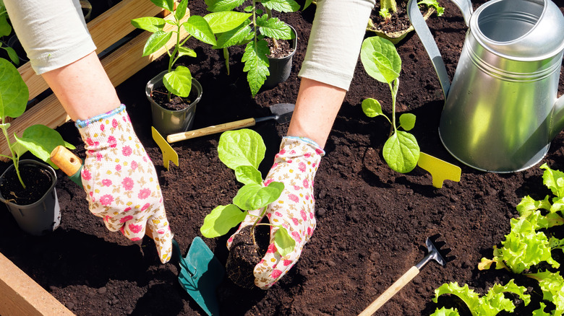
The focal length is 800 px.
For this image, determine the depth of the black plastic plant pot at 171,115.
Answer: 108 cm
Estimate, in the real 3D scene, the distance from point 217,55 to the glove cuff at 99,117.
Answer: 32 cm
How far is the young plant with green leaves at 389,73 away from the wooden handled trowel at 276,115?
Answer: 18 cm
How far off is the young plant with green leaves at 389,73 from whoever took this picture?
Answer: 104 cm
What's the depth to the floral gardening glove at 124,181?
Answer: 92 cm
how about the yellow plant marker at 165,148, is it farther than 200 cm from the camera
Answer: Nope
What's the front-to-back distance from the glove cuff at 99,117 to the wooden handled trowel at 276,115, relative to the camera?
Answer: 23 cm
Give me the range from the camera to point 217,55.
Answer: 120 cm
